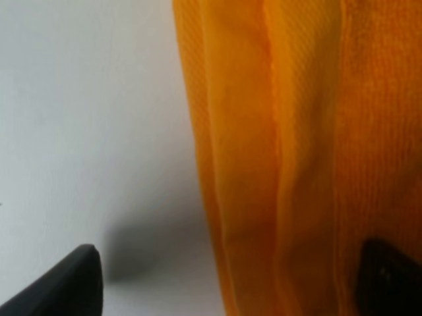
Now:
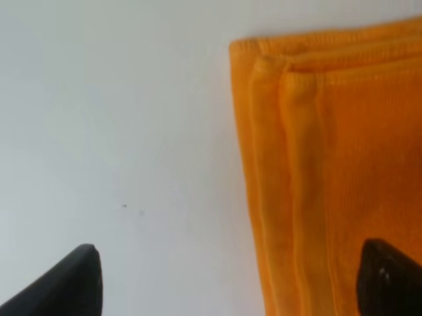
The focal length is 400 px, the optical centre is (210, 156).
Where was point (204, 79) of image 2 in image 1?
out of view
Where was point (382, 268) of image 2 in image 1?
on the gripper
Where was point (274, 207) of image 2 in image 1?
[232, 195]
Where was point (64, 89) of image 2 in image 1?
out of view
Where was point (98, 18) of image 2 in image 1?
out of view
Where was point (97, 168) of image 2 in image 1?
out of view
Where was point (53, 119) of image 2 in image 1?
out of view
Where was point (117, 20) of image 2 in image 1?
out of view
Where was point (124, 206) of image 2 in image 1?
out of view
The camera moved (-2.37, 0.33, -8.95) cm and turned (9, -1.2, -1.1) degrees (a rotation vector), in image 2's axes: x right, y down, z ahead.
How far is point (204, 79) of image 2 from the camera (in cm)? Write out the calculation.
Same point in image 1: out of view, so can't triangulate
Estimated depth: about 20.6 cm
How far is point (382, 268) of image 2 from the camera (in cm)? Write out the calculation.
Same point in image 1: it moves with the camera, so can't triangulate
Estimated depth: about 9.7 cm
